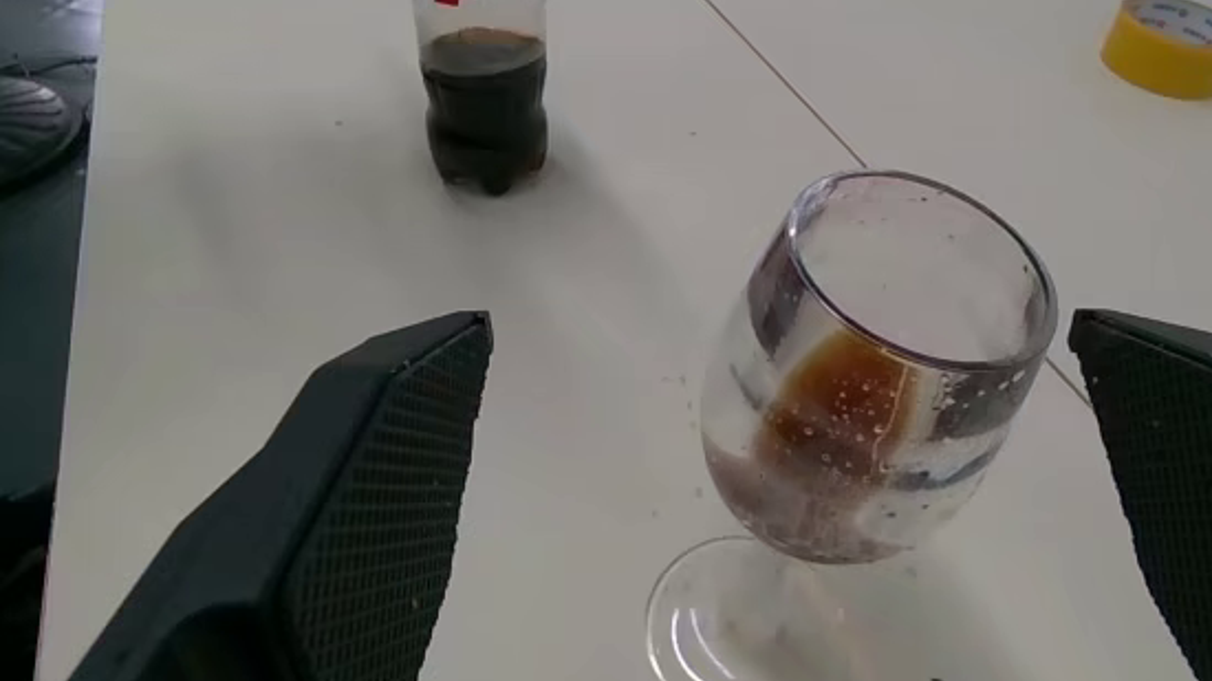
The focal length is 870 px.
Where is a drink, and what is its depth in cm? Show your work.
Pixel: (488, 124)
Edges: (428, 111), (543, 111)
Size in the image = 543 - 428 = 115 px
Real size ≈ 5.4 cm
Depth = focal length × real size / size in the image = 870 × 5.4 / 115 = 40.9 cm
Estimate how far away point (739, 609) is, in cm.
29.2
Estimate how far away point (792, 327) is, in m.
0.173
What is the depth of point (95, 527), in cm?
29.6
